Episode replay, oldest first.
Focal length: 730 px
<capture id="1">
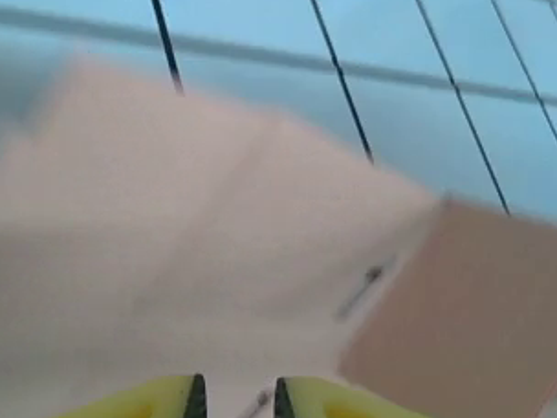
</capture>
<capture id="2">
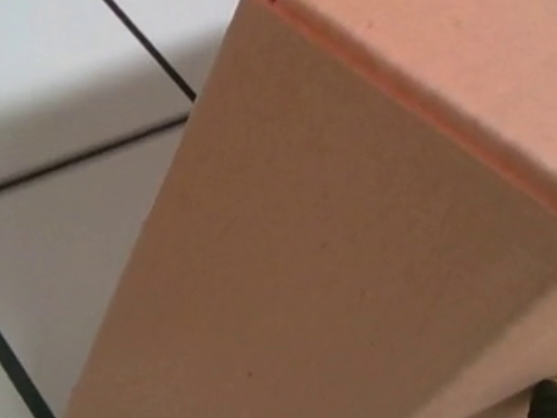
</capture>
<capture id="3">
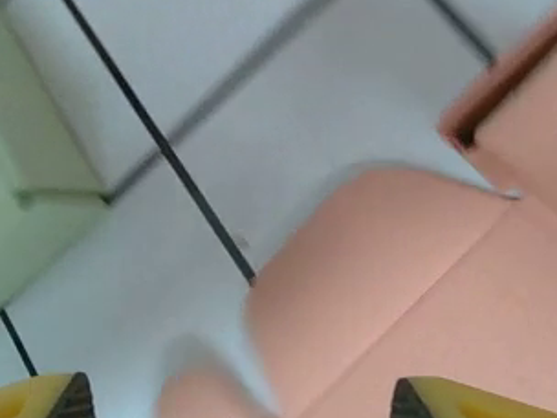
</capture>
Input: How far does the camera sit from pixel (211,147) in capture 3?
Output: 24.4 centimetres
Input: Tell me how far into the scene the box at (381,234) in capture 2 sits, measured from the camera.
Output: 7.7 centimetres
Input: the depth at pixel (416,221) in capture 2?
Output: 7.3 centimetres
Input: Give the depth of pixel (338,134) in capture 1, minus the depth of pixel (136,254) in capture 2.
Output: 22.0 centimetres
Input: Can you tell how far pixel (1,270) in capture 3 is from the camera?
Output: 25.4 centimetres
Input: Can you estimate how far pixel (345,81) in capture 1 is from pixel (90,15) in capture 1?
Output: 13.4 centimetres
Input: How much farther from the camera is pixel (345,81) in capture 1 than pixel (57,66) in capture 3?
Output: 7.3 centimetres
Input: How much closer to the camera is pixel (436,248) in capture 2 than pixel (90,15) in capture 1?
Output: 18.1 centimetres
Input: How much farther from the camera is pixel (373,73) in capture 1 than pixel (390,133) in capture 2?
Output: 29.2 centimetres
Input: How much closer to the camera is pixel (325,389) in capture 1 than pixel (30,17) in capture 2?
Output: 14.9 centimetres
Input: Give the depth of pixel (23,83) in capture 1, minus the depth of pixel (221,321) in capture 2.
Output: 12.7 centimetres
